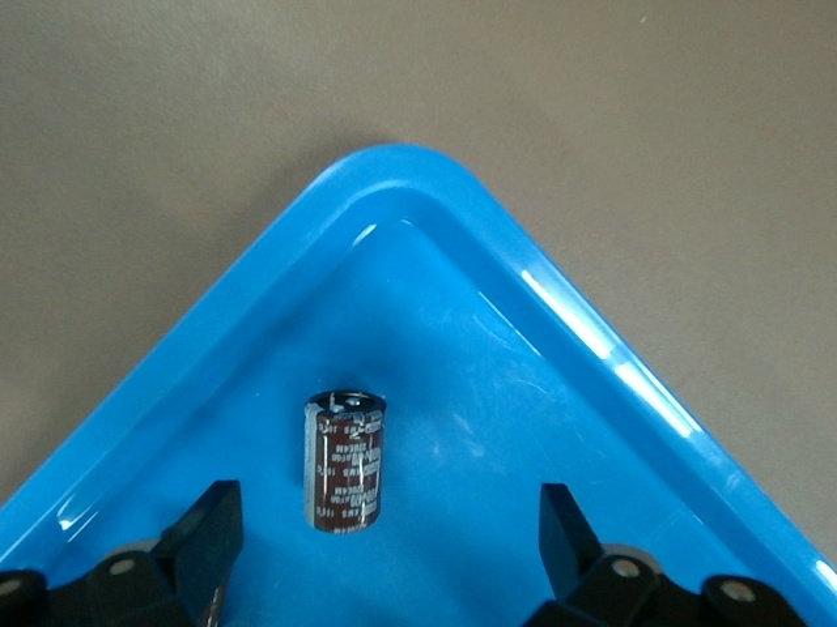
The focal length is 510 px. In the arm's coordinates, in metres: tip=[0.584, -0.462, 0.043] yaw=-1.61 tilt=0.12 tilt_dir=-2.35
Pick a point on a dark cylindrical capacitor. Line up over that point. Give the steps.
Dark cylindrical capacitor: at (344, 421)
Going straight down, the gripper lands at: (387, 450)
Offset right in the image ≈ -0.015 m
Offset up in the image ≈ 0.024 m
Image right, in the arm's axes = (cos(yaw), sin(yaw)) = (cos(-1.61), sin(-1.61)) = (-0.039, -0.999)
Image up, in the arm's axes = (-sin(yaw), cos(yaw)) = (0.999, -0.039)
Move = offset right · image right + offset up · image up = -0.015 · (-0.039, -0.999) + 0.024 · (0.999, -0.039) = (0.025, 0.014) m
Target = tip + move = (0.584, -0.462) + (0.025, 0.014) = (0.609, -0.448) m
Distance to move = √(0.025² + 0.014²) = 0.029 m
Already lined up (within 0.02 m)? 0.029 ≥ 0.02, so no
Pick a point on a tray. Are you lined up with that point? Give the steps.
Tray: at (396, 286)
Going straight down, the gripper lands at: (387, 450)
Offset right in the image ≈ 0.005 m
Offset up in the image ≈ 0.068 m
Image right, in the arm's axes = (cos(yaw), sin(yaw)) = (cos(-1.61), sin(-1.61)) = (-0.039, -0.999)
Image up, in the arm's axes = (-sin(yaw), cos(yaw)) = (0.999, -0.039)
Move = offset right · image right + offset up · image up = 0.005 · (-0.039, -0.999) + 0.068 · (0.999, -0.039) = (0.068, -0.008) m
Target = tip + move = (0.584, -0.462) + (0.068, -0.008) = (0.652, -0.470) m
Distance to move = √(0.068² + (-0.008)²) = 0.068 m
Lined up (within 0.02 m)? 0.068 ≥ 0.02, so no
